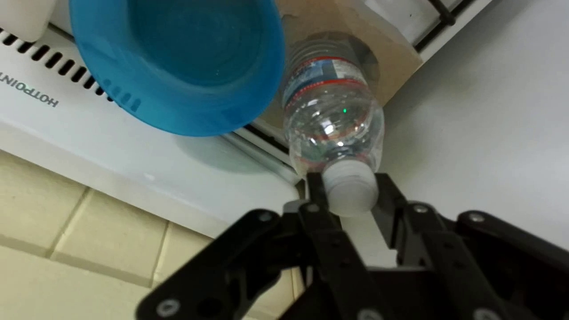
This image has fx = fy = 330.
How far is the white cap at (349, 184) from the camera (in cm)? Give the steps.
Actual size ≈ 2.9 cm
Edges: (344, 159), (357, 216)
Size in pixels = √((357 − 344)² + (216 − 159)²) = 58 px
Distance = focal length × actual size ÷ size in pixels = 330 × 2.9 ÷ 58 = 16.5 cm
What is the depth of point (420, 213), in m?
0.124
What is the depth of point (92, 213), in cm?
30.0
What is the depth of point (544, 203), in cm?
27.5
